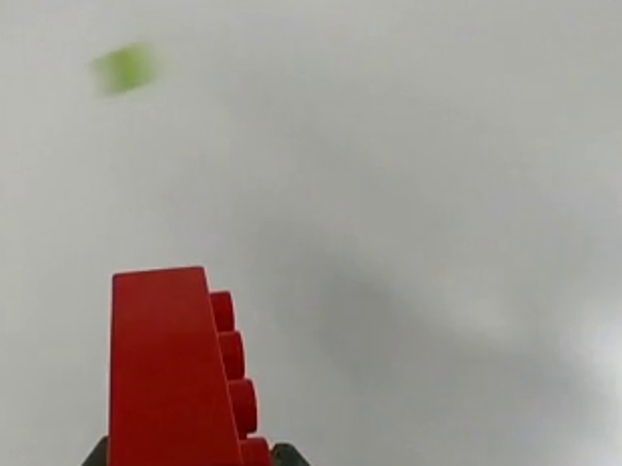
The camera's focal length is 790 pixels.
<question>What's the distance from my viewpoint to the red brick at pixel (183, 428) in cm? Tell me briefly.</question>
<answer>11.7 cm or so.</answer>
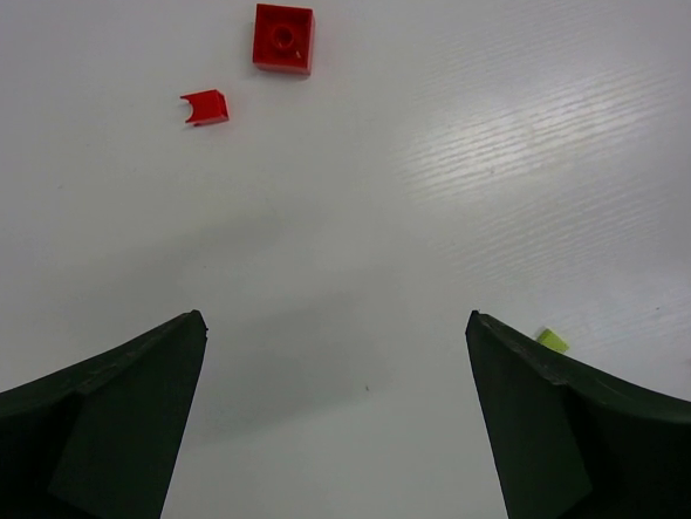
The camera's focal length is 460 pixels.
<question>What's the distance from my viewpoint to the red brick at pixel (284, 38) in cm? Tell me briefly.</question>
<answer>26.7 cm or so.</answer>
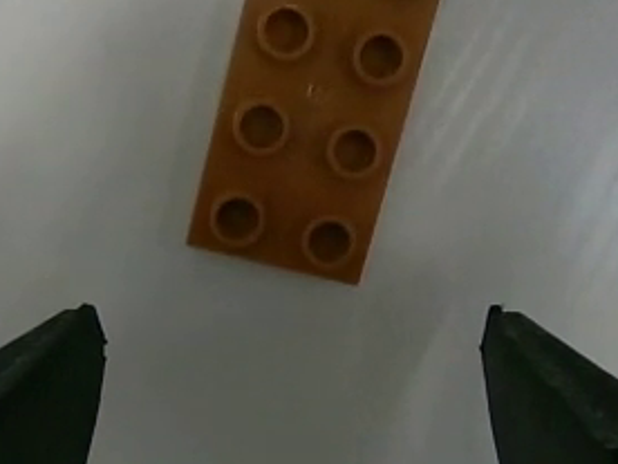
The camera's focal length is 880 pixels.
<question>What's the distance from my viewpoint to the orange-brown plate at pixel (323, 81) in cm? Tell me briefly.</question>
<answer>14.9 cm or so.</answer>
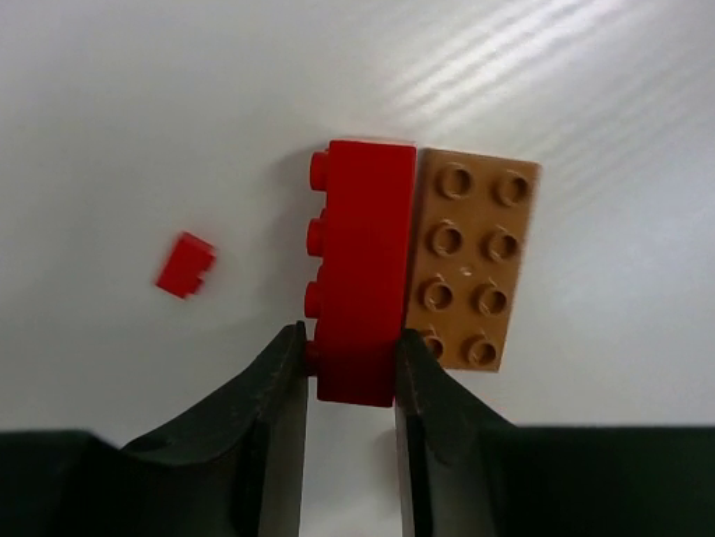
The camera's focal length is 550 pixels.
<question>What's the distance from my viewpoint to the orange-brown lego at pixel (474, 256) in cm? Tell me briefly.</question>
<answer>15.5 cm or so.</answer>
